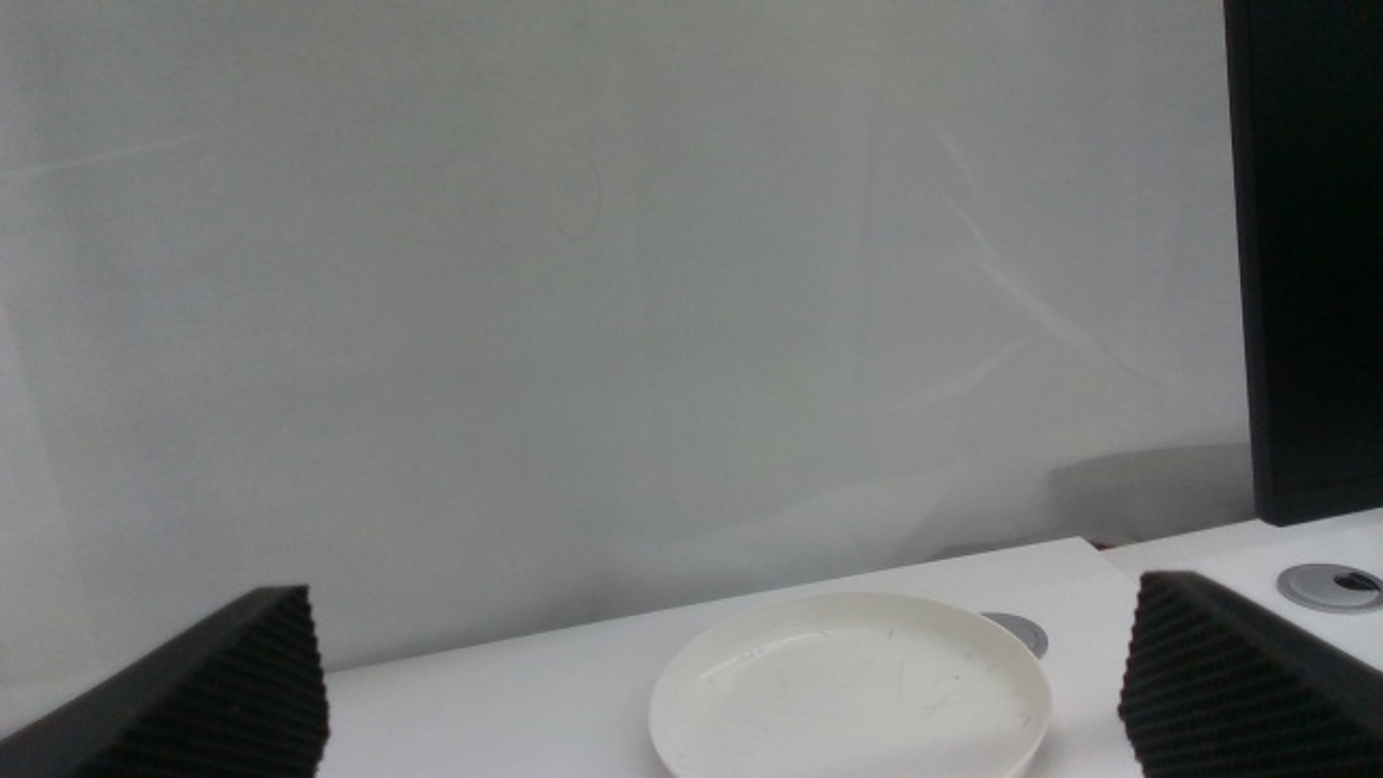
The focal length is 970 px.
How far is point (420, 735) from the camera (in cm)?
51.2
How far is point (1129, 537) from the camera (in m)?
0.709
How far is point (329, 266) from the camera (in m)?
0.549
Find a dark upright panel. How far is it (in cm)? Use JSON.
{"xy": [1308, 258], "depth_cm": 41.4}
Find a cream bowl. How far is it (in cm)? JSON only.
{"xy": [852, 696], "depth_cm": 48.8}
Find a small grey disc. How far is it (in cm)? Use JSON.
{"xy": [1330, 582], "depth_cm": 55.9}
